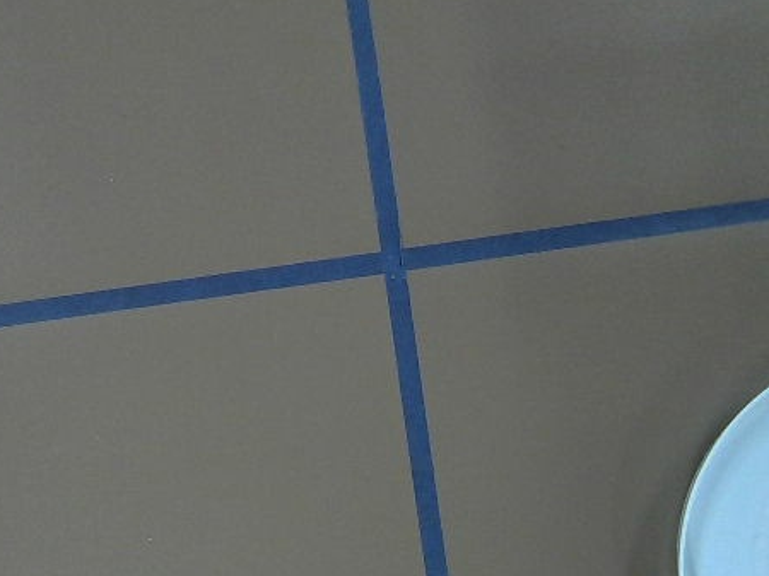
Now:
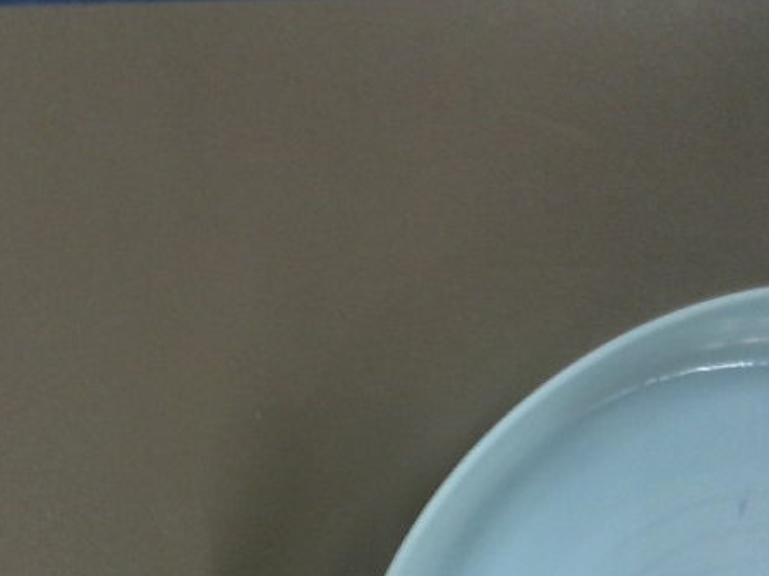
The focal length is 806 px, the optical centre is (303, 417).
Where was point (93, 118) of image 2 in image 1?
[537, 305]
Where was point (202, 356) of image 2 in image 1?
[589, 403]
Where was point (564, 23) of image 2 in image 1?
[741, 241]
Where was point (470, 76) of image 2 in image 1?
[700, 269]
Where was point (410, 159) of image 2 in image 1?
[676, 309]
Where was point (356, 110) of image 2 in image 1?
[649, 290]
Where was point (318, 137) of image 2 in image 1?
[634, 303]
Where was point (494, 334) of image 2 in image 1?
[720, 383]
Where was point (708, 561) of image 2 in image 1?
out of view
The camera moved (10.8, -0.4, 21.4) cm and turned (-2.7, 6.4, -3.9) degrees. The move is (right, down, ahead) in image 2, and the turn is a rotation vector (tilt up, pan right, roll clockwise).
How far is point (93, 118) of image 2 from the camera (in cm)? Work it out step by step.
In image 1: (537, 305)
Lens distortion: small
With the camera's turn undone = (537, 305) rotated by (2.7, -6.4, 3.9) degrees = (452, 282)
Shift in x = 452 − 93 = 359 px
Pixels from centre = 452 − 303 = 149 px
Depth = (focal length × move right − pixels from centre × move ahead) ÷ shift = (806 × 10.8 − 149 × 21.4) ÷ 359 = (8704.8 − 3188.6) ÷ 359 = 5516.2 ÷ 359 = 15.4 cm
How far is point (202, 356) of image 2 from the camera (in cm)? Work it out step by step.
In image 1: (589, 403)
Lens distortion: small
With the camera's turn undone = (589, 403) rotated by (2.7, -6.4, 3.9) degrees = (493, 382)
Shift in x = 493 − 202 = 291 px
Pixels from centre = 493 − 303 = 190 px
Depth = (focal length × move right − pixels from centre × move ahead) ÷ shift = (806 × 10.8 − 190 × 21.4) ÷ 291 = (8704.8 − 4066) ÷ 291 = 4638.8 ÷ 291 = 15.9 cm
